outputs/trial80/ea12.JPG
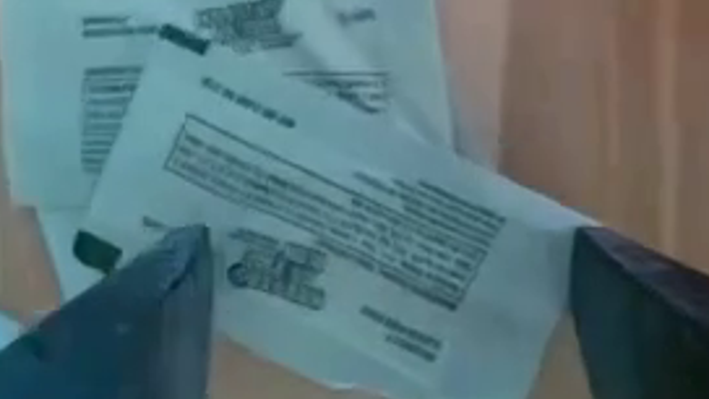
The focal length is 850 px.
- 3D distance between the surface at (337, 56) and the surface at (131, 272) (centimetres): 3
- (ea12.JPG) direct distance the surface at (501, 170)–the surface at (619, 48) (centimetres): 2
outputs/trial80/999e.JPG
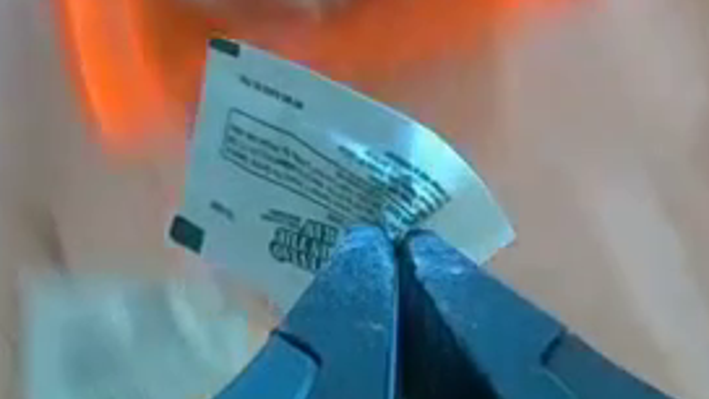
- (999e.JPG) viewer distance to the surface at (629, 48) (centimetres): 22
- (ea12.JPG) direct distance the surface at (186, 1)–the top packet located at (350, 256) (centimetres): 4
